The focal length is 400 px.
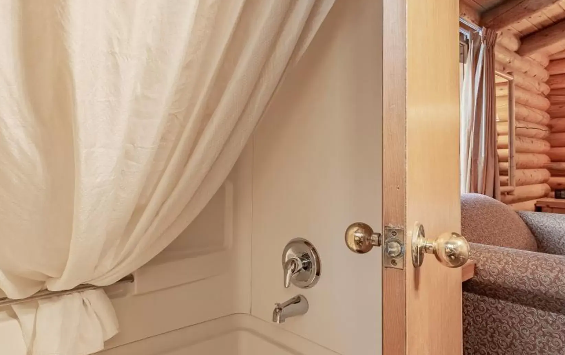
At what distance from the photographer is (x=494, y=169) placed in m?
3.97

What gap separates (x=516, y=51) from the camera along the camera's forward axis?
15.5 ft

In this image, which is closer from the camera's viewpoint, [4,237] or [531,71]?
[4,237]

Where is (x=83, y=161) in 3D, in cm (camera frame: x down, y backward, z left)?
(-3, -70, 37)

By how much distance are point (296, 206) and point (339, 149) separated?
0.23 m

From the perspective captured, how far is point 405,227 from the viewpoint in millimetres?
631

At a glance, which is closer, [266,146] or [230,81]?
[230,81]

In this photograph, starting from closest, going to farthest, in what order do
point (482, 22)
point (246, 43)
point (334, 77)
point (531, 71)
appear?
point (246, 43), point (334, 77), point (482, 22), point (531, 71)

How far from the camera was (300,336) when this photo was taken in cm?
125

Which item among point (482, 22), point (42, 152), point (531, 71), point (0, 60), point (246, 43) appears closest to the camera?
point (0, 60)

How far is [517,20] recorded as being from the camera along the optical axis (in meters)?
3.80

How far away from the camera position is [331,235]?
46.7 inches

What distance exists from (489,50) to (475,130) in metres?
0.77

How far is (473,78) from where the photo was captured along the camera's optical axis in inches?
150

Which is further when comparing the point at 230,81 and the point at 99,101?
the point at 230,81

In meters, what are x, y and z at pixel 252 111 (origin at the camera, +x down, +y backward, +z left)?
(-0.17, -1.03, 0.08)

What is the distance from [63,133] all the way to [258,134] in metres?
0.72

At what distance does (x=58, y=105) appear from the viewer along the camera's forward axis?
711 mm

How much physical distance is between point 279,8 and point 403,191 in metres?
0.54

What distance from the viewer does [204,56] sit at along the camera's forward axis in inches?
33.0

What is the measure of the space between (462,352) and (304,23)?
914mm

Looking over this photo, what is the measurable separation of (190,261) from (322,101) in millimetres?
634

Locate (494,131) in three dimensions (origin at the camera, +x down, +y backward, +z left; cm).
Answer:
(-43, -393, -191)
